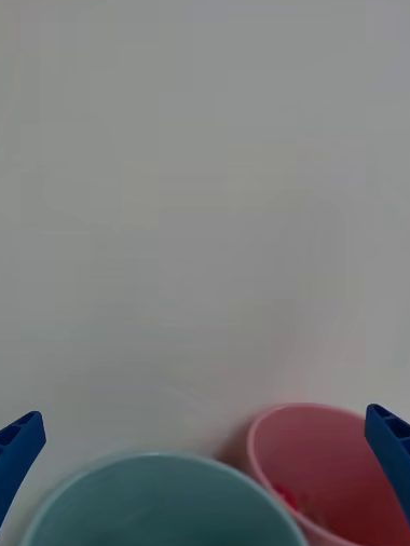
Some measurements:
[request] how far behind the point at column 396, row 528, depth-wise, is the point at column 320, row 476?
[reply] 64 mm
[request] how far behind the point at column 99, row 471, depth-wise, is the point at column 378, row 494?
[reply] 126 mm
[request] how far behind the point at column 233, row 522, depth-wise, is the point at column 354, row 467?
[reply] 130 mm
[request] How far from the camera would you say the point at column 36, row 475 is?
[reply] 253 mm
